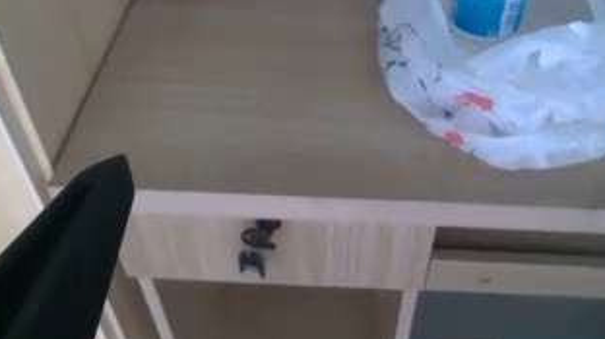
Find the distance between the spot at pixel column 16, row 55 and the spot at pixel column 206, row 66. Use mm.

~182 mm

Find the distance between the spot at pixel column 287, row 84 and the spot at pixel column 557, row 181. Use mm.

~249 mm

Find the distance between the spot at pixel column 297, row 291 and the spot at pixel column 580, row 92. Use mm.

~675 mm

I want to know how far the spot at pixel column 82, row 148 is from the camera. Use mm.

The spot at pixel column 82, row 148 sits about 544 mm away.

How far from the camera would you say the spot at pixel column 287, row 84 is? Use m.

0.598 m or so.

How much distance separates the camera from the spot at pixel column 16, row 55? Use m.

The depth is 0.473 m.

